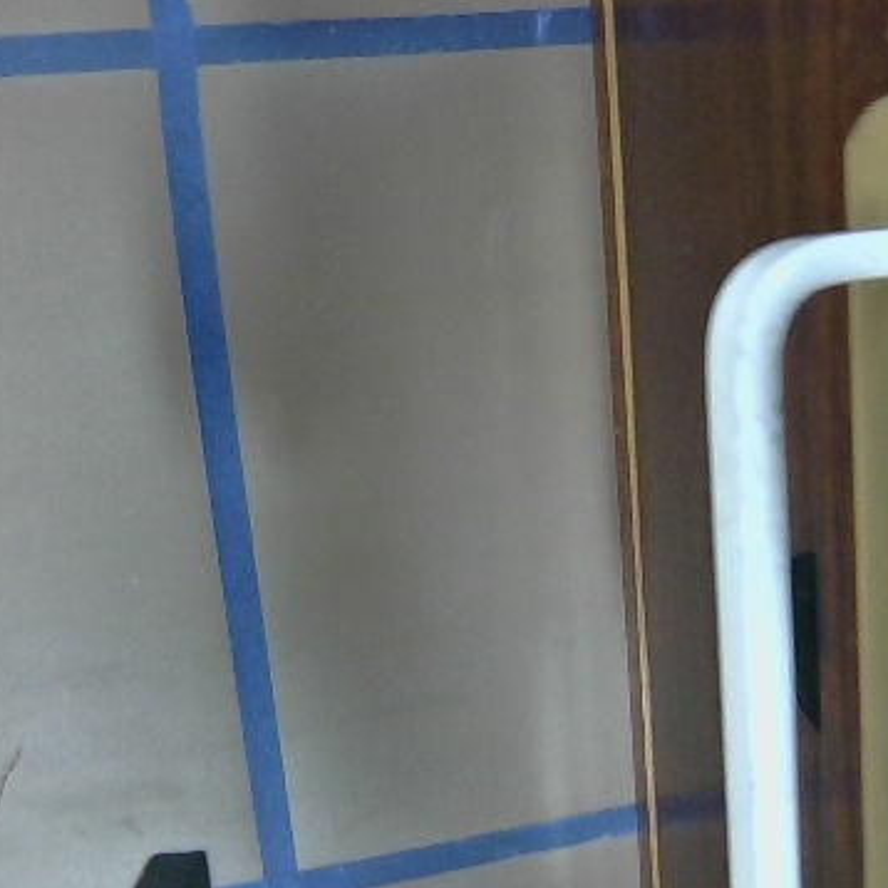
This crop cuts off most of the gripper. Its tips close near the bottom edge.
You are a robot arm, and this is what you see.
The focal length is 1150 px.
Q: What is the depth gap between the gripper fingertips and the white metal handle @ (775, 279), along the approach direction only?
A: 2.7 cm
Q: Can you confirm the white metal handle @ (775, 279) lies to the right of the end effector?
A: yes
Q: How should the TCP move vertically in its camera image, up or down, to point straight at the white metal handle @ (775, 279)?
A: up
